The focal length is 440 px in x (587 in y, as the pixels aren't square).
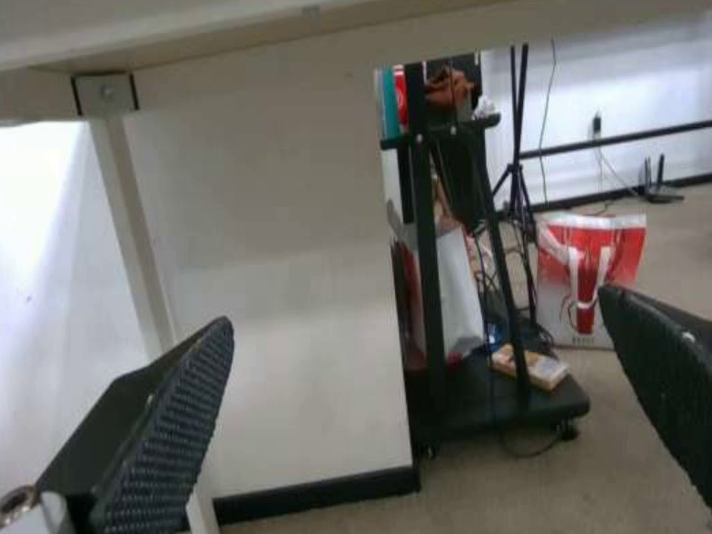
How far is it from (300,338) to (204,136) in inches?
13.47

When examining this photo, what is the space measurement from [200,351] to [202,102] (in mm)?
792

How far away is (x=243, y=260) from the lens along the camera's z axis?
0.878 metres

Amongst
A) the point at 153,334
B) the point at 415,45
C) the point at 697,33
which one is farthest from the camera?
the point at 697,33

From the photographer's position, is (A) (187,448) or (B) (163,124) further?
(B) (163,124)

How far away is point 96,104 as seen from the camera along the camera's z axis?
68.1cm

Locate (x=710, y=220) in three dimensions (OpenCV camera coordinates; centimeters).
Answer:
(187.4, -18.7, 223.8)

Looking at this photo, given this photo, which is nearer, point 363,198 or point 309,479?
point 363,198

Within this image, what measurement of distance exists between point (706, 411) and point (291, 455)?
95.9 cm

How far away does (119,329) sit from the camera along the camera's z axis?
91.9 cm

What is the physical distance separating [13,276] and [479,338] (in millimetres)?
1046

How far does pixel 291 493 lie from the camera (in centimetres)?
97.8

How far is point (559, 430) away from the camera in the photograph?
1.039 metres

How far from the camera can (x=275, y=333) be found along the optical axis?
0.909m

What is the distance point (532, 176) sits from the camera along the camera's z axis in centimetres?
292.6

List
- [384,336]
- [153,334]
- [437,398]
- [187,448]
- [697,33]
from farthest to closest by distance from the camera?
[697,33]
[437,398]
[384,336]
[153,334]
[187,448]

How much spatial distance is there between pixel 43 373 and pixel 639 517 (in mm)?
1213

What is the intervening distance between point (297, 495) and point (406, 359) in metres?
0.409

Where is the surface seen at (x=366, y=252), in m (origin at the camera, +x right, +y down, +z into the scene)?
(0.023, -0.020, 0.870)

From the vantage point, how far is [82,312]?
35.94 inches

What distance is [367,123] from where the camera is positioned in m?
0.823

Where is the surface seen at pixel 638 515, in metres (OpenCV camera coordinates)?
(0.540, 0.355, 0.806)

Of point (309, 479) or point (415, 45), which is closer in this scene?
point (415, 45)
